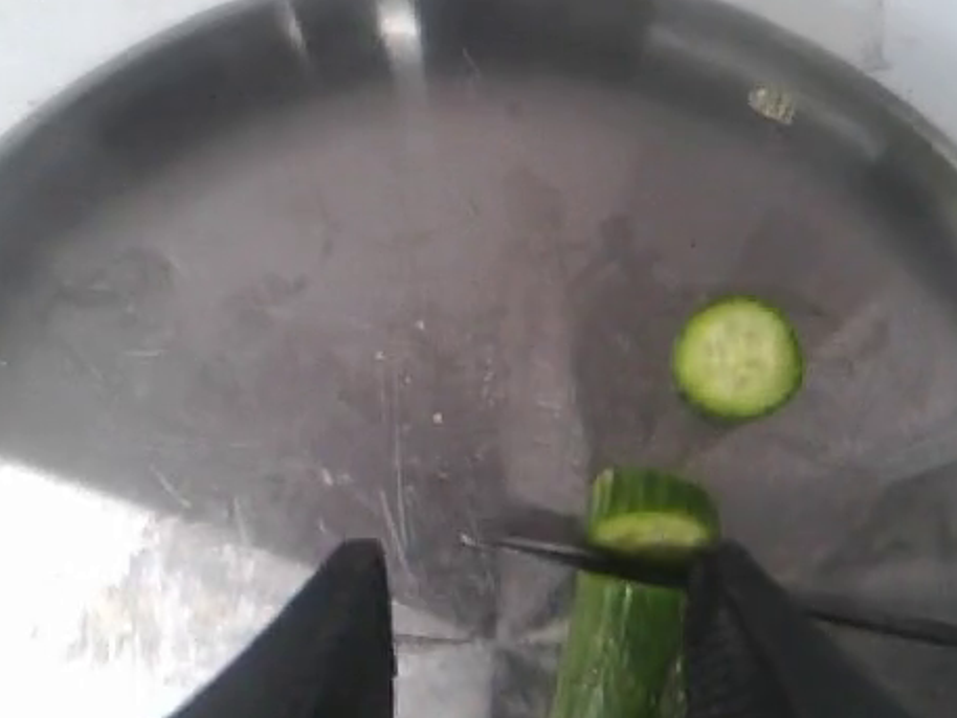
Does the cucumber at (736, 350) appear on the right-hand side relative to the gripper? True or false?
True.
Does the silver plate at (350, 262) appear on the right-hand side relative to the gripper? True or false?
False.
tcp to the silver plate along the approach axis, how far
Roughly 96 millimeters.
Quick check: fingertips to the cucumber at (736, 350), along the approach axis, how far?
Roughly 86 millimeters.
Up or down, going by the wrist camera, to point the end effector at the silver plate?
Up.
